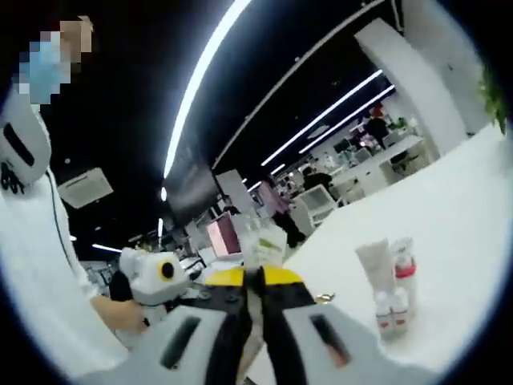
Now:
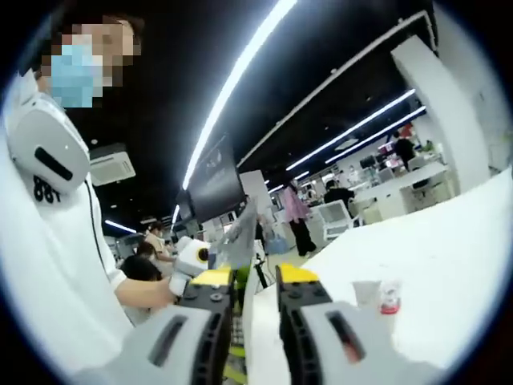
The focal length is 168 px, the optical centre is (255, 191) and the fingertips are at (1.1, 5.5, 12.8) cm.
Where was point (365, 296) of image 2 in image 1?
[374, 260]
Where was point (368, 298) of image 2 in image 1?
[378, 262]
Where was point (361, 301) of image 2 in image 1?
[370, 268]
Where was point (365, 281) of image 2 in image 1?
[371, 244]
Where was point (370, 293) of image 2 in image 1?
[380, 255]
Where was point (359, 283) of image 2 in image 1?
[364, 247]
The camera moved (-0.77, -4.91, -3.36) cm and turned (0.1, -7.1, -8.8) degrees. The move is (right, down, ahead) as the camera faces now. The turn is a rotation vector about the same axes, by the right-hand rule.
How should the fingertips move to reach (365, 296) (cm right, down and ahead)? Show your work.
Same point in image 1: (374, 260)
Lens distortion: too large to triangulate
Depth by eye ≈ 20.8 cm
Right of the camera ≈ 19.9 cm
Down from the camera ≈ 18.8 cm
Offset = (right, down, depth) − fingertips = (19.9, 18.8, 20.8) − (1.1, 5.5, 12.8) = (18.8, 13.3, 8.0) cm
Between the fingers? no
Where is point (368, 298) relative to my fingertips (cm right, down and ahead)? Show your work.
Same point in image 1: (378, 262)
Lens distortion: too large to triangulate
Depth by eye ≈ 20.3 cm
Right of the camera ≈ 20.3 cm
Down from the camera ≈ 19.2 cm
Offset = (right, down, depth) − fingertips = (20.3, 19.2, 20.3) − (1.1, 5.5, 12.8) = (19.2, 13.7, 7.5) cm
Between the fingers? no
